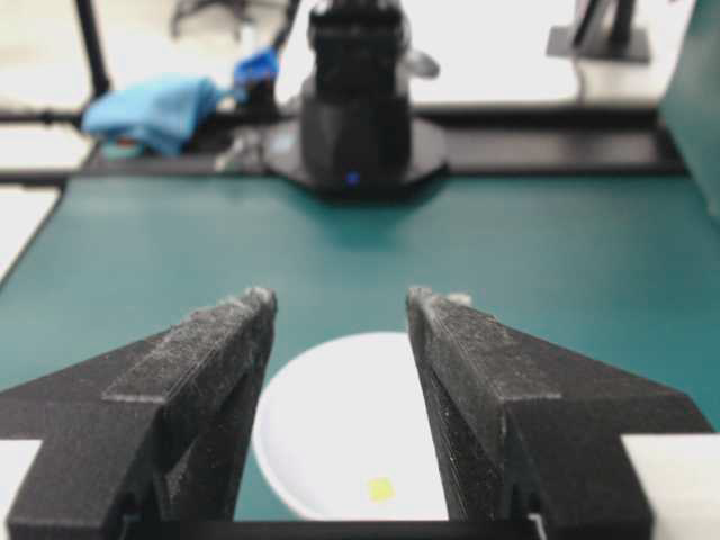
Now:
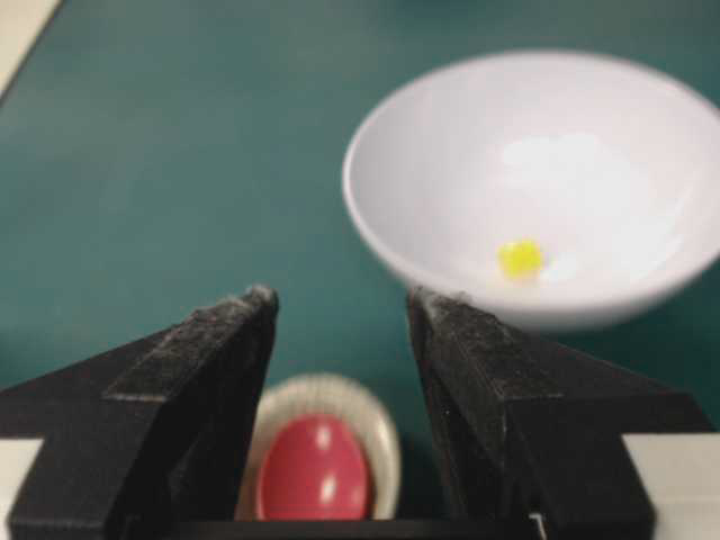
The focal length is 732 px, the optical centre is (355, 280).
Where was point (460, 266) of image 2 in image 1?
[336, 492]
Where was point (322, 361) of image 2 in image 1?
out of view
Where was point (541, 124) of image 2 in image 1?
[404, 386]
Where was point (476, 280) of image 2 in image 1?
[346, 505]
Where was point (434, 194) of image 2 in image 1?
[322, 433]
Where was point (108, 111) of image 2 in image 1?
[74, 330]
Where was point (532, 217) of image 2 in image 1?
[393, 456]
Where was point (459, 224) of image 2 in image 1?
[339, 458]
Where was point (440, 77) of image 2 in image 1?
[332, 348]
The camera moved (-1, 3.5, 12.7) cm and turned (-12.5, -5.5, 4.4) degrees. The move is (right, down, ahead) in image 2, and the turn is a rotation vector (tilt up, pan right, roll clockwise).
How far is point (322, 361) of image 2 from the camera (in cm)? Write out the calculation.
Match in image 1: out of view, so can't triangulate
Depth ~ 31.8 cm
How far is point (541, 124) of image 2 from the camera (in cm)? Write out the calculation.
Match in image 1: (404, 386)
Lens distortion: small
With the camera's turn undone = (404, 386) rotated by (12.5, 5.5, -4.4) degrees = (477, 219)
Shift in y = 219 - 124 = 95 px
Pixels from centre = 219 - 280 = -61 px
Depth = (focal length * move down - pixels from centre * move ahead) / shift = (732 * 3.5 - (-61) * 12.7) / 95 = (2562 - (-774.7)) / 95 = 3336.7 / 95 = 35.1 cm
